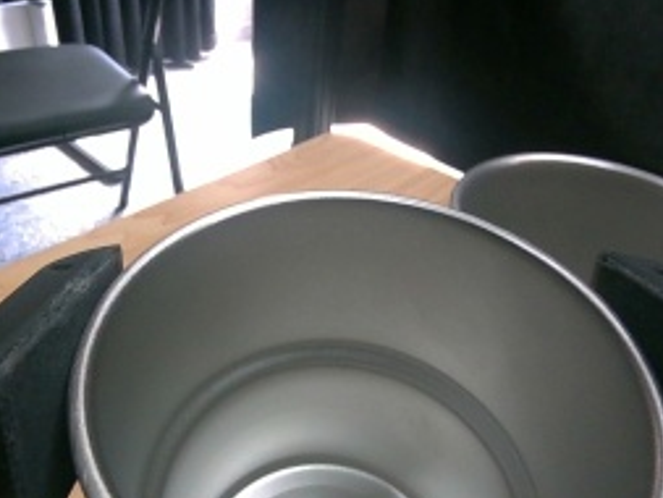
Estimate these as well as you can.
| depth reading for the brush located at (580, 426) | Not in view. |
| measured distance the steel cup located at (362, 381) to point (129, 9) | 223 centimetres. |
